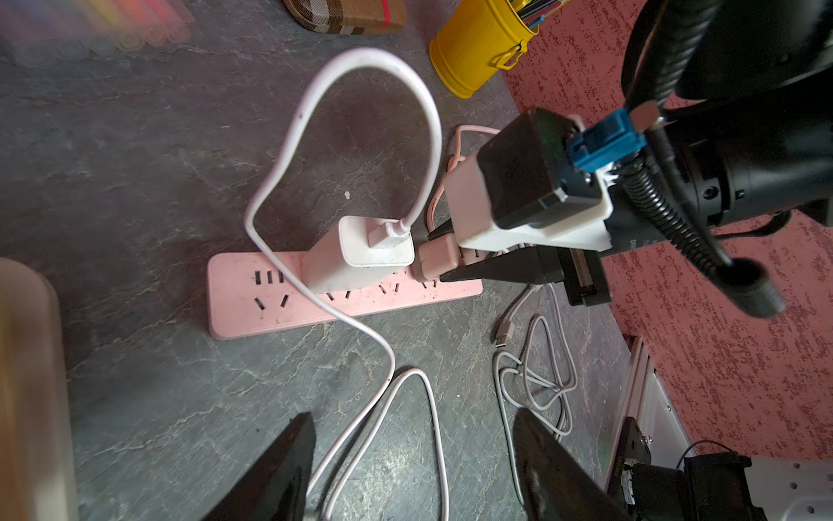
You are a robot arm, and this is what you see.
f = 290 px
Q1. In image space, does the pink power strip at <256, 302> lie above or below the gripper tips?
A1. above

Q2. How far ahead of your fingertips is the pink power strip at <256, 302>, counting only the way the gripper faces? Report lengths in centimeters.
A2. 7.5

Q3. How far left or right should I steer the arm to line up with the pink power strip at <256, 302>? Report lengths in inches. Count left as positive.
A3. 3.5

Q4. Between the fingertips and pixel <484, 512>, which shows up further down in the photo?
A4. pixel <484, 512>

